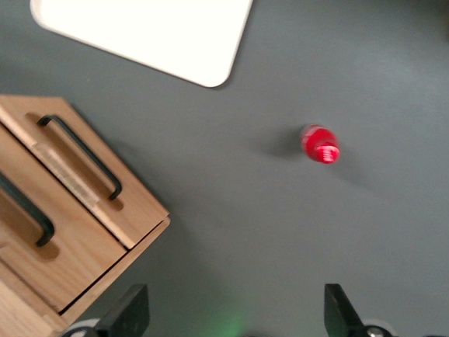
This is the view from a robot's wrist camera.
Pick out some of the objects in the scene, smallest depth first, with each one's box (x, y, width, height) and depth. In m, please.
- red bottle: [301, 124, 39, 40], 0.403 m
- white tray: [30, 0, 222, 87], 0.540 m

